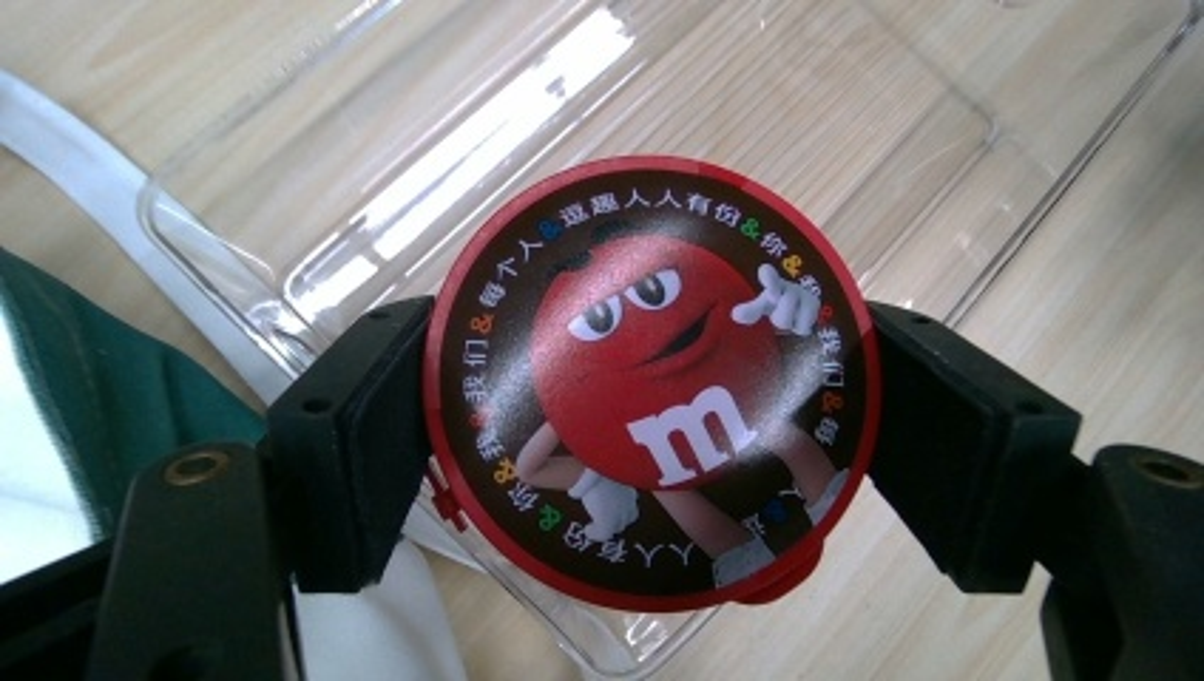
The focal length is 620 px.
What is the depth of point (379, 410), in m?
0.076
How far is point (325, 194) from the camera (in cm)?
22.0
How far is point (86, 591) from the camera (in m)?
0.062
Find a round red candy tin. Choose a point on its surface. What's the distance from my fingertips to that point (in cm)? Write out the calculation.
Where the fingertips would meet: pixel (657, 351), depth ≈ 11.2 cm
Round red candy tin: pixel (648, 375), depth ≈ 8.5 cm
Ahead = object depth - fingertip depth = 8.5 - 11.2 = -2.7 cm
Right of the fingertips ≈ -0.3 cm
Down from the fingertips ≈ 0.3 cm
Straight-line distance = √(ahead² + right² + down²) = √((-2.7)² + (-0.3)² + 0.3²) = 2.7 cm
